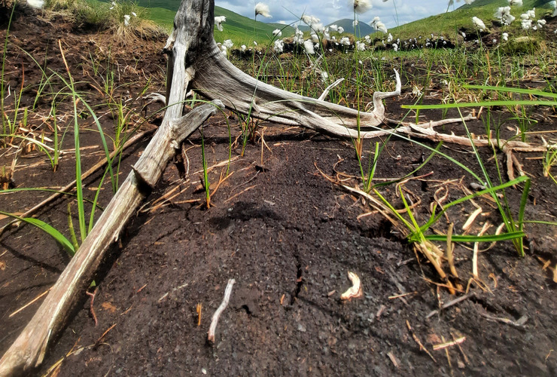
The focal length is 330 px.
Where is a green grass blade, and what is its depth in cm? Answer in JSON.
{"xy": [477, 237], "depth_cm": 45.8}
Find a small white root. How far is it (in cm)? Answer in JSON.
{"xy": [220, 311], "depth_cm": 46.0}
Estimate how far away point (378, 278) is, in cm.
50.2
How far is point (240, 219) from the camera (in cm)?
61.0
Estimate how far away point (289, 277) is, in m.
0.511
